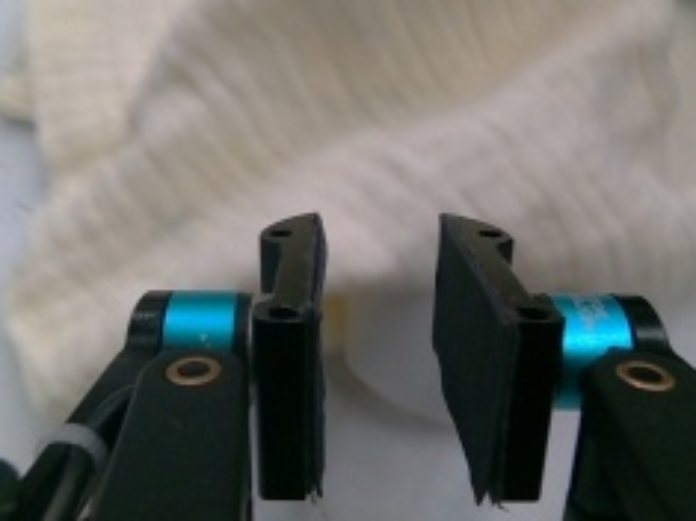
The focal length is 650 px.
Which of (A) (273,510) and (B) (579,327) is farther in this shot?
(A) (273,510)

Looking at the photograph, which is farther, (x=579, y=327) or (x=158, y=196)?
(x=158, y=196)

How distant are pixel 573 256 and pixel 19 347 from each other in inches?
5.24

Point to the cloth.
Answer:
(430, 78)

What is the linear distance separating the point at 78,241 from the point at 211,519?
11.9 cm

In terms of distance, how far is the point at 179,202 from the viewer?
0.16 metres

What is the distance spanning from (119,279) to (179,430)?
100 mm

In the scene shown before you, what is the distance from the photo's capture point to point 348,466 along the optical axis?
0.15m

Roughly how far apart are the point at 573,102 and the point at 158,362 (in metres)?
0.13

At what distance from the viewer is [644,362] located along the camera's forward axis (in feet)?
0.25

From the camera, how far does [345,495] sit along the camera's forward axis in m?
0.14

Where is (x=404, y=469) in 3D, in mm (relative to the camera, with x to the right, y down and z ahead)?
(12, 47, 146)

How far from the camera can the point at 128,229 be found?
15.7 centimetres

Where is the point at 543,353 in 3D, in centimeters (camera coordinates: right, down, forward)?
(2.3, 1.1, 7.6)

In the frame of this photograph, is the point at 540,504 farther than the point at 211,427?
Yes

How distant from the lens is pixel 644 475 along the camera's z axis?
0.06 m

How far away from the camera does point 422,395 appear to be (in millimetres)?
149

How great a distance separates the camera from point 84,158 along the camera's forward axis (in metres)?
0.17
